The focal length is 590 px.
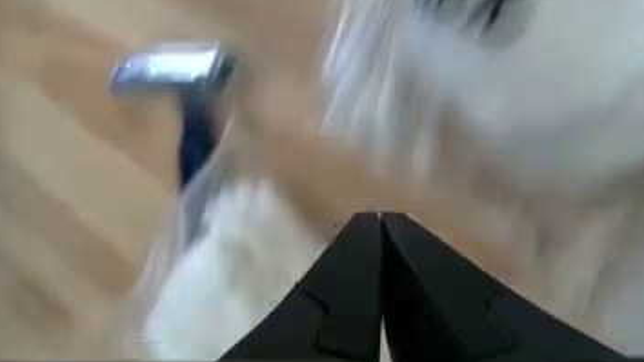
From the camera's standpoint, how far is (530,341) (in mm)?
63

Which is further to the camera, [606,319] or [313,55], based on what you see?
[313,55]

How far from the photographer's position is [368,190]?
0.157 metres

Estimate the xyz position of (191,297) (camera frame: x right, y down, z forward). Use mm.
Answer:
(-37, 33, 171)

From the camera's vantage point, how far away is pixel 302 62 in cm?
16.2

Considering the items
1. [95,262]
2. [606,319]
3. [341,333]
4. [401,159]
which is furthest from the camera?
[95,262]

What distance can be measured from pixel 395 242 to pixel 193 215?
0.095 m

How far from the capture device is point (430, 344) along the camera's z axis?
0.080 m

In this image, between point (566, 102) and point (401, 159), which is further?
point (401, 159)

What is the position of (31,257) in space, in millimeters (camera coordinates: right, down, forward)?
(-147, 38, 304)

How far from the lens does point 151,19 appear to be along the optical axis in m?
0.201

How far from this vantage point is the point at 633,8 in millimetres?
90

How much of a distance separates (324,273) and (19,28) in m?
0.243

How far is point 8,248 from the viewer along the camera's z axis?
0.320m

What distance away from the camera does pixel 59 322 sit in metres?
0.298

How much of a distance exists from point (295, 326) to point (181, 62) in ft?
0.463

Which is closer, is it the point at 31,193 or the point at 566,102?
the point at 566,102

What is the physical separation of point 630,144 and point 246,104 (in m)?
0.112

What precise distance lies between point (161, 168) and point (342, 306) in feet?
0.517

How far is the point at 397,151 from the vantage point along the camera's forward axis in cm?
14.9

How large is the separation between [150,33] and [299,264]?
3.93 inches

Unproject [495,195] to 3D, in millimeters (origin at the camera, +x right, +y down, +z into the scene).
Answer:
(39, 3, 134)

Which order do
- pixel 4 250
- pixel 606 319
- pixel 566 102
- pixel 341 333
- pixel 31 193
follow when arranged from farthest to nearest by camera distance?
1. pixel 4 250
2. pixel 31 193
3. pixel 606 319
4. pixel 566 102
5. pixel 341 333
